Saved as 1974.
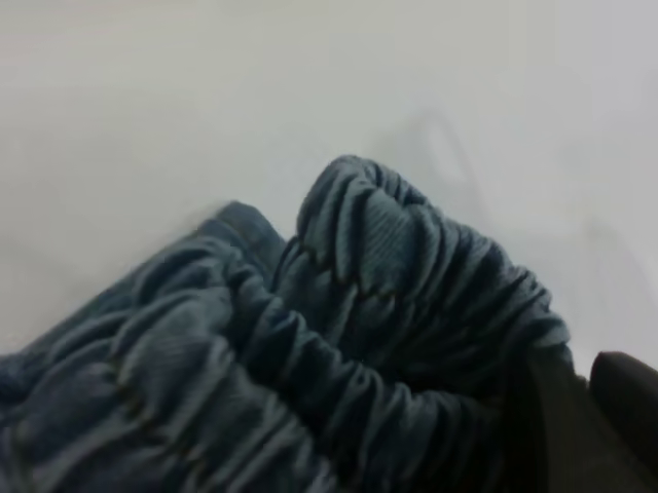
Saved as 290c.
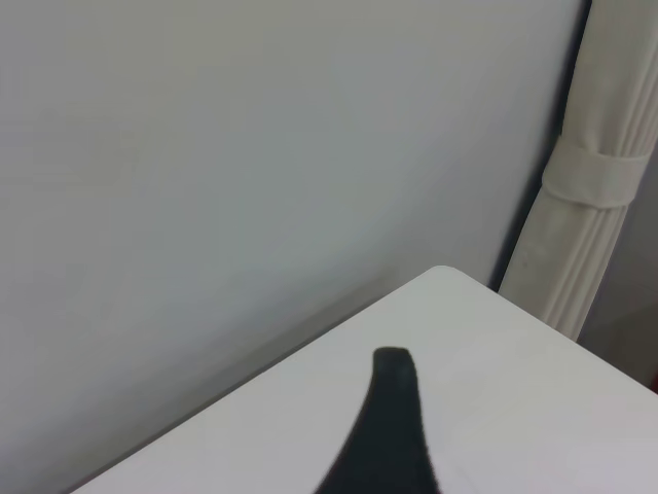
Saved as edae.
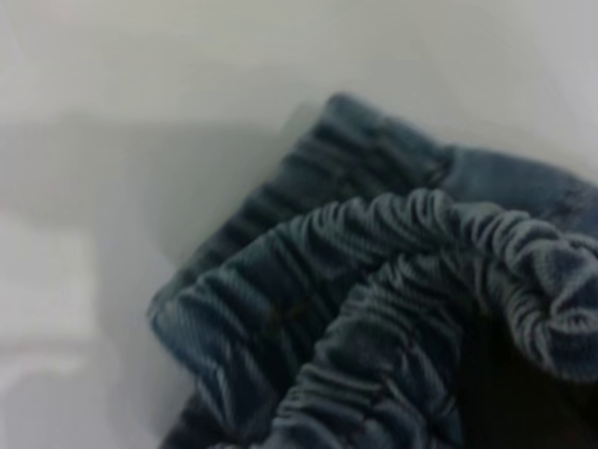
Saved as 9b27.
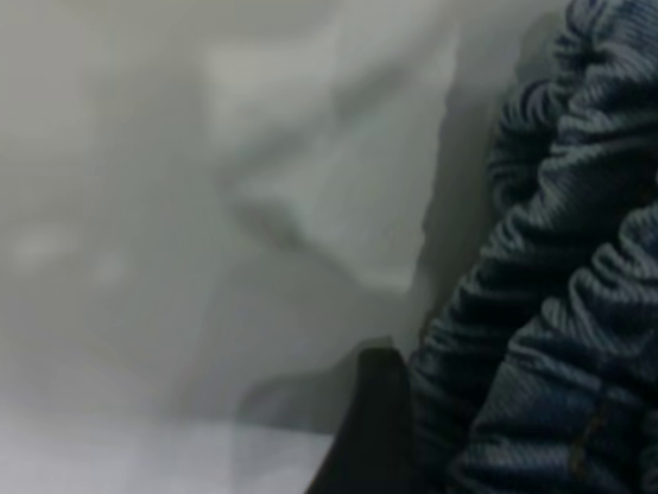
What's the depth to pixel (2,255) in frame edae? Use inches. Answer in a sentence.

The camera sees pixel (2,255) in frame edae at a depth of 6.7 in.

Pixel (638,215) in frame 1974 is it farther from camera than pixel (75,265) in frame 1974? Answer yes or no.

yes

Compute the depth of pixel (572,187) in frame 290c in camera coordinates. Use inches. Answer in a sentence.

The camera is separated from pixel (572,187) in frame 290c by 51.8 in.

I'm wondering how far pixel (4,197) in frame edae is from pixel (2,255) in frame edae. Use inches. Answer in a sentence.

As the crow flies, pixel (2,255) in frame edae to pixel (4,197) in frame edae is 0.7 in.

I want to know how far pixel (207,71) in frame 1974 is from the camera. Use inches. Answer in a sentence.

Relative to the camera, pixel (207,71) in frame 1974 sits at a depth of 13.6 in.

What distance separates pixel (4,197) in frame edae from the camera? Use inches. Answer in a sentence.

The camera sees pixel (4,197) in frame edae at a depth of 6.7 in.

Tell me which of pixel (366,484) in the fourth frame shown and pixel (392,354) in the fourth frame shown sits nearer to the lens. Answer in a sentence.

Comparing pixel (366,484) in the fourth frame shown with pixel (392,354) in the fourth frame shown, the nearer to the camera is pixel (366,484) in the fourth frame shown.

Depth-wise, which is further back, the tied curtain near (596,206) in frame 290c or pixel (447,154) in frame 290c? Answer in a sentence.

Comparing the tied curtain near (596,206) in frame 290c with pixel (447,154) in frame 290c, the object at greater depth is the tied curtain near (596,206) in frame 290c.

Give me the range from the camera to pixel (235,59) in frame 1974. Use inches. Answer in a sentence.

Relative to the camera, pixel (235,59) in frame 1974 sits at a depth of 14.0 in.

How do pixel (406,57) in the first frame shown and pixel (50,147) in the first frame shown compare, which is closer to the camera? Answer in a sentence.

Pixel (406,57) in the first frame shown and pixel (50,147) in the first frame shown differ in depth, and the closer of them is pixel (50,147) in the first frame shown.

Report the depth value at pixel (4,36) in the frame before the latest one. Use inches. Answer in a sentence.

The camera is separated from pixel (4,36) in the frame before the latest one by 6.8 in.

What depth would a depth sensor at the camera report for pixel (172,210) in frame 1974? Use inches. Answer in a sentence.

Along the camera's viewing axis, pixel (172,210) in frame 1974 is 12.1 in out.

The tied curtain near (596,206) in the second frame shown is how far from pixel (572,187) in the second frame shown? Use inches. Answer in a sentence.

The estimated distance from the tied curtain near (596,206) in the second frame shown to pixel (572,187) in the second frame shown is 2.4 in.

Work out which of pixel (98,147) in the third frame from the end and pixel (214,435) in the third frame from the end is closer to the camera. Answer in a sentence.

In the depth comparison of pixel (98,147) in the third frame from the end and pixel (214,435) in the third frame from the end, the closer one is pixel (98,147) in the third frame from the end.

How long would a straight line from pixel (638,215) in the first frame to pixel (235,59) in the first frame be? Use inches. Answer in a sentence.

The distance separating pixel (638,215) in the first frame and pixel (235,59) in the first frame is roughly 11.8 in.

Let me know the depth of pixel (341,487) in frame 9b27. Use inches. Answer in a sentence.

Pixel (341,487) in frame 9b27 sits 3.4 in from the camera.

